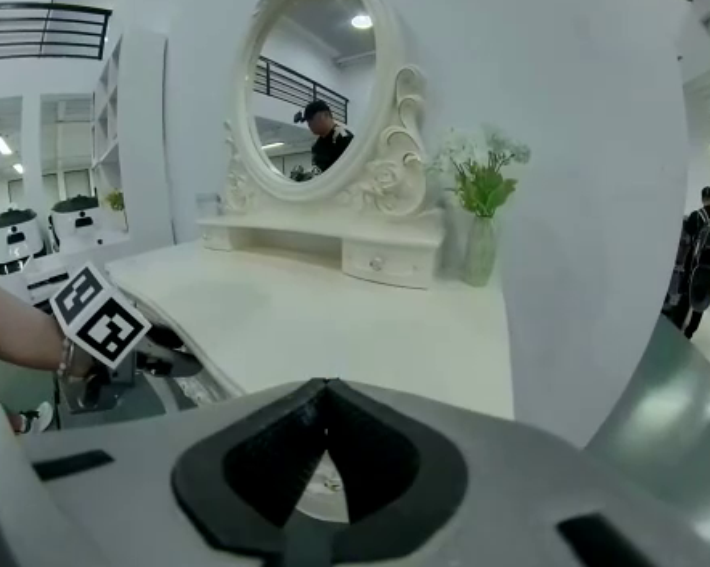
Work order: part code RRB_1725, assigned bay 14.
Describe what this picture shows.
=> A gripper faces a white dressing table with an ornate mirror and a vase of flowers, with a person in a black cap reflected in the glass and someone's arm beside a black-and-white marker at the left.
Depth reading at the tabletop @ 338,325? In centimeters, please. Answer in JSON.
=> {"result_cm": 31.4}
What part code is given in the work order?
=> The part code is RRB_1725.
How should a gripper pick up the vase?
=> Grip its body gently and keep it upright.
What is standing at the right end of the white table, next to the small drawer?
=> It is a pale green vase holding white flowers and green leaves.
